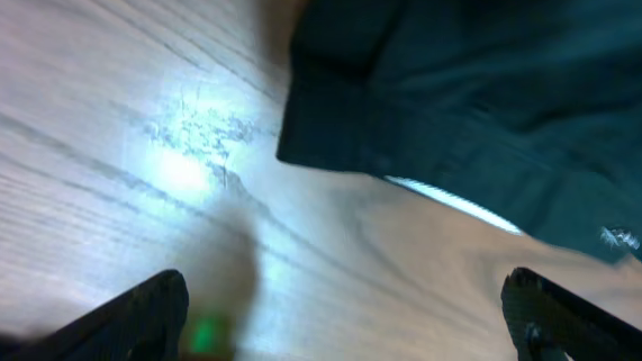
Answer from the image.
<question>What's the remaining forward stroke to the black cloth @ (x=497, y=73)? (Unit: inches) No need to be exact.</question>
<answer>5 inches</answer>
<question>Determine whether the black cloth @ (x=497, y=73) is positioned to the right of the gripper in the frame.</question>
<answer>Yes</answer>
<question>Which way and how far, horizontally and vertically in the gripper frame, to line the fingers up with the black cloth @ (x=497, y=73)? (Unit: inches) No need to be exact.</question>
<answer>Right by 3 inches, then up by 1 inch</answer>
